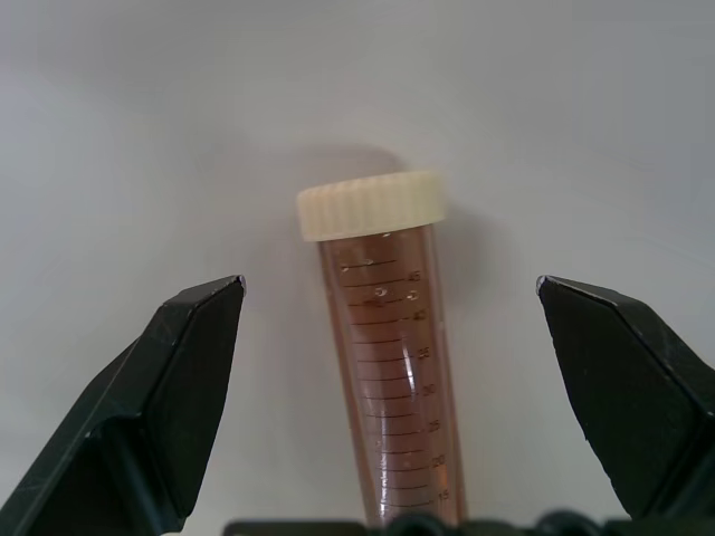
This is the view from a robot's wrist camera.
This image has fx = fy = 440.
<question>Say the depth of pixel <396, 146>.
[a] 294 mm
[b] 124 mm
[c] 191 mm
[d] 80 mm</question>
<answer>b</answer>
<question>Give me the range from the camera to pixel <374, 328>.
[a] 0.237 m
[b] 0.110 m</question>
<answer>b</answer>
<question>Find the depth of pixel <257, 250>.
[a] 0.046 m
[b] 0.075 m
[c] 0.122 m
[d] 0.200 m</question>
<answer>c</answer>
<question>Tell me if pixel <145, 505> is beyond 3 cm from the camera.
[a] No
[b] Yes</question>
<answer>b</answer>
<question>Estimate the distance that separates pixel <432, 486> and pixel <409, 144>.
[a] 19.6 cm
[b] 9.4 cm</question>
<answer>b</answer>
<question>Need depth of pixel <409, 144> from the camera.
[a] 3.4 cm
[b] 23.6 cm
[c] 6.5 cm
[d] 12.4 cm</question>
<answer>d</answer>
